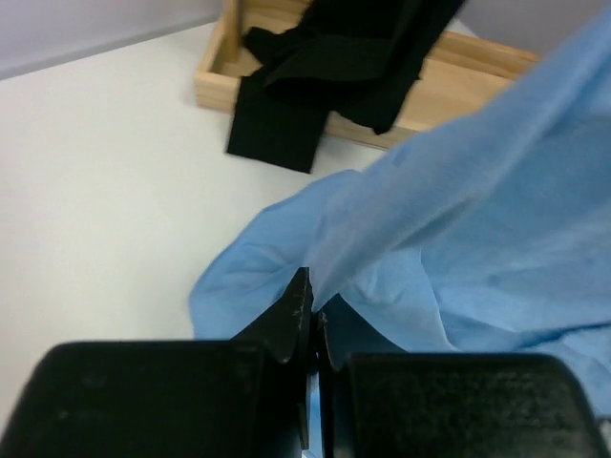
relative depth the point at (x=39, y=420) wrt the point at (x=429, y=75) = -58.8 cm
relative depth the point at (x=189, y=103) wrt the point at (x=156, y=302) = 12.6 cm
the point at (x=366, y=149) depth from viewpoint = 53.3 cm
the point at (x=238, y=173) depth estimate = 48.0 cm
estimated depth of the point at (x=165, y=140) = 48.4 cm
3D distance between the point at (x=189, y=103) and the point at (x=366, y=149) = 25.6 cm
